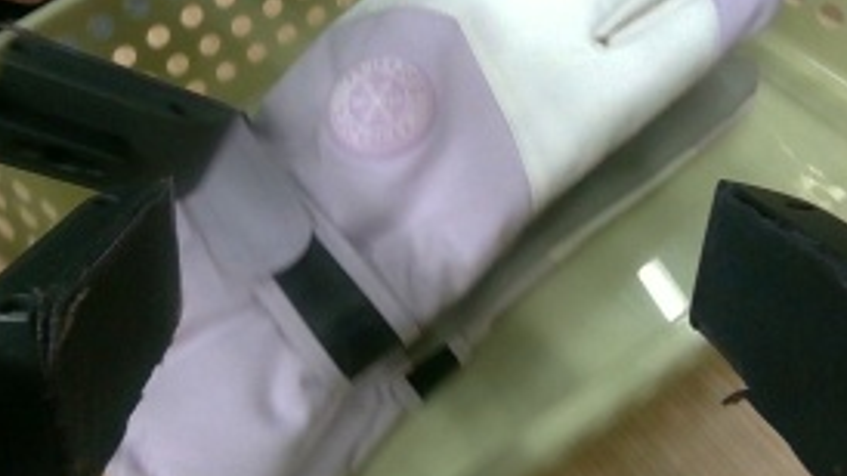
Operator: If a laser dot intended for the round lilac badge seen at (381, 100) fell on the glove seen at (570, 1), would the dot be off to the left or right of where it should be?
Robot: right
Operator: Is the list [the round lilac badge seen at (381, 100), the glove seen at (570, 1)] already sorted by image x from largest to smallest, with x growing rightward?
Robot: no
